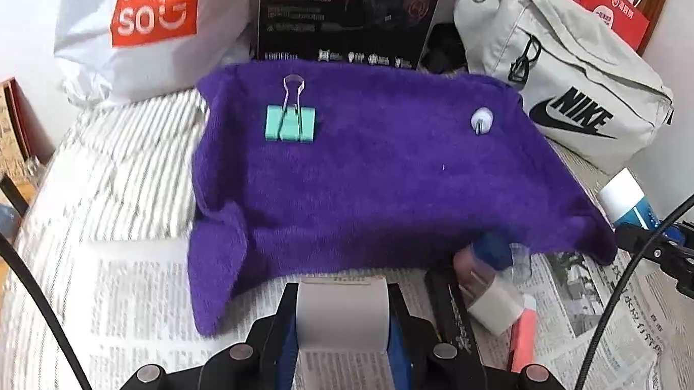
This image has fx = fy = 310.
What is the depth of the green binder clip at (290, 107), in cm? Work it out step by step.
Physical size ~ 4.0 cm
Edge pixels: (267, 107), (314, 108)
Size in the image = sqrt((314 - 267)**2 + (108 - 107)**2) = 47 px
Distance = focal length * physical size / size in the image = 310 * 4.0 / 47 = 26.4 cm
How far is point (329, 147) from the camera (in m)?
0.259
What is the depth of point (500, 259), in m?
0.178
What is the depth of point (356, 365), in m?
0.161
